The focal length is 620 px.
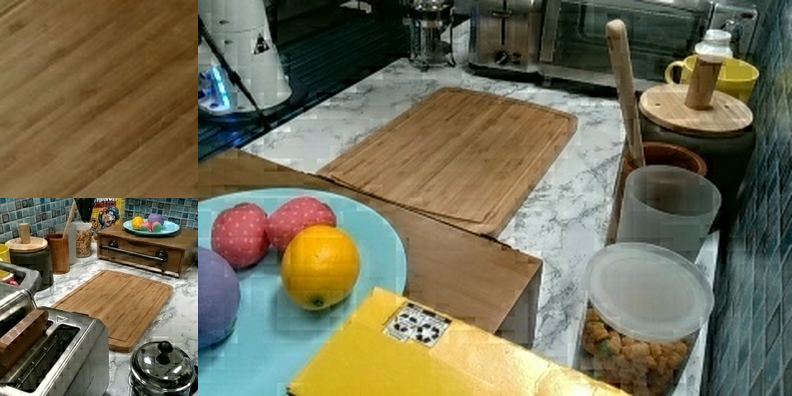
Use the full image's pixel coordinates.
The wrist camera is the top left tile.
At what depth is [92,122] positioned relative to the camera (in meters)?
0.450

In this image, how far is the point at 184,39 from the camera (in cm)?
45.1

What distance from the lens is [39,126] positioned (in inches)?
18.06

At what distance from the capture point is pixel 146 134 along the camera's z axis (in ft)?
1.439

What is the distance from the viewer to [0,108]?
1.540 feet

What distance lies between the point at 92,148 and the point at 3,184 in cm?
6.6

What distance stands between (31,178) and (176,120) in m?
0.109

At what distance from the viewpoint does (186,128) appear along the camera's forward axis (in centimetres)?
43.3

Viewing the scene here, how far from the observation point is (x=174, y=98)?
0.441 metres

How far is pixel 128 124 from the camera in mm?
444

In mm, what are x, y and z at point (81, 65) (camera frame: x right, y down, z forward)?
(-12, -24, 464)

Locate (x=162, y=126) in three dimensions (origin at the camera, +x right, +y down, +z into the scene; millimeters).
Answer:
(44, 19, 438)
